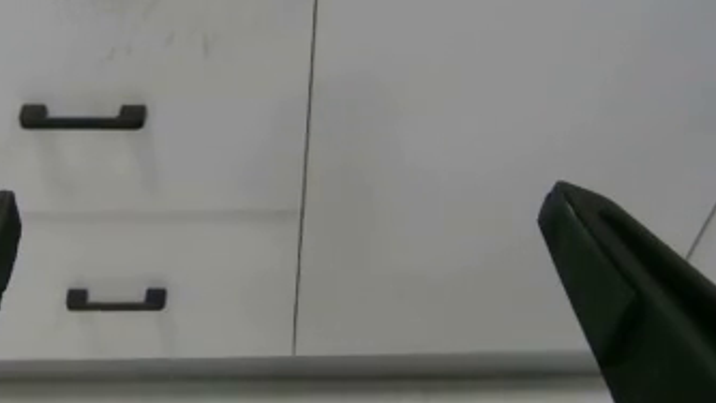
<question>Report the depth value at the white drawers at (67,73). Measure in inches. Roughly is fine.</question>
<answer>Its depth is about 21 in.</answer>
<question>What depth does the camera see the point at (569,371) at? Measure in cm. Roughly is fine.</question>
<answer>Close to 92 cm.</answer>
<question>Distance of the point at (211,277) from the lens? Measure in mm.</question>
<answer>Approximately 682 mm.</answer>
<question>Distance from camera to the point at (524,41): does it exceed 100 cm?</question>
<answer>No.</answer>
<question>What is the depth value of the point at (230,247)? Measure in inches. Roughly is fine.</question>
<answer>Its depth is about 26 in.</answer>
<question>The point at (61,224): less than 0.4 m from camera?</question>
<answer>No.</answer>
